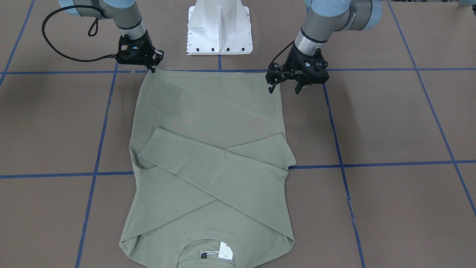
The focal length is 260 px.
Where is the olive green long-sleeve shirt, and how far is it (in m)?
(211, 162), 0.839 m
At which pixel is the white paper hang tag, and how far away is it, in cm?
(225, 252), 72.7 cm
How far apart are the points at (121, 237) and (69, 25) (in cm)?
89.6
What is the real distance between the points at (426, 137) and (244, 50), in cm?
74.7
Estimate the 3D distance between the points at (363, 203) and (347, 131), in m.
0.253
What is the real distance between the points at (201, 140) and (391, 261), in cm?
68.1
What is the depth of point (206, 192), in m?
0.794
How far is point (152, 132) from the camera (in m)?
0.875
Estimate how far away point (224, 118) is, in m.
0.914
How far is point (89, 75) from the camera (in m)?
0.968
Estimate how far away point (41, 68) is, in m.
0.968
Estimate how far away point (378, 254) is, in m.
0.751
